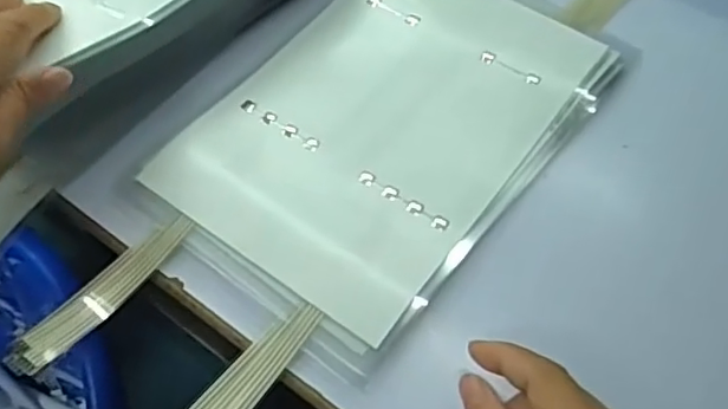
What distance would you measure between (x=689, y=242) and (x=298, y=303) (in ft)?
1.296

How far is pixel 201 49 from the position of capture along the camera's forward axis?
1.496 feet

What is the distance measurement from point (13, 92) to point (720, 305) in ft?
1.719

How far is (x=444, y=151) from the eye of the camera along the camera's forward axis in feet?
1.390

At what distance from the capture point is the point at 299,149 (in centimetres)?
41.9

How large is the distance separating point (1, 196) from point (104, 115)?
0.253 ft

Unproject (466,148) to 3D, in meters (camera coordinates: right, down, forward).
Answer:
(0.061, -0.034, 0.427)

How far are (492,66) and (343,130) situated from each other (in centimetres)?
10.9

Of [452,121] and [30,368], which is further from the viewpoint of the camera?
[452,121]

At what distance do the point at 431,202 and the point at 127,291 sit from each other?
0.568 feet

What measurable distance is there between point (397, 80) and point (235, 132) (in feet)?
0.361

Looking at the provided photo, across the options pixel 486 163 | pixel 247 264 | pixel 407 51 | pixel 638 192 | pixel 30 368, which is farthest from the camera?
pixel 638 192

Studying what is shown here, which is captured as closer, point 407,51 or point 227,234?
point 227,234

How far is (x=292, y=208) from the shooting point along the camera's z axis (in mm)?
398

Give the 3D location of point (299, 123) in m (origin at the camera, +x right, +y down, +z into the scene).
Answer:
(-0.040, -0.050, 0.430)

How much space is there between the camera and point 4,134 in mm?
310

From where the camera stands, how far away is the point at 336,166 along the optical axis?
41.4cm

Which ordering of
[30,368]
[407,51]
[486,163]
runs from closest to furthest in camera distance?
[30,368] → [486,163] → [407,51]

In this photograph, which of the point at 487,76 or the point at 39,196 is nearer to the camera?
the point at 39,196

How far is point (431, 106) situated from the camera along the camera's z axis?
0.444 m

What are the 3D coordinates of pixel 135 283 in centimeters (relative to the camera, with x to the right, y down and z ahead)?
(-12.3, 4.2, 37.3)

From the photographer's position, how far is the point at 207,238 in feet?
1.263

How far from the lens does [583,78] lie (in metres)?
0.449
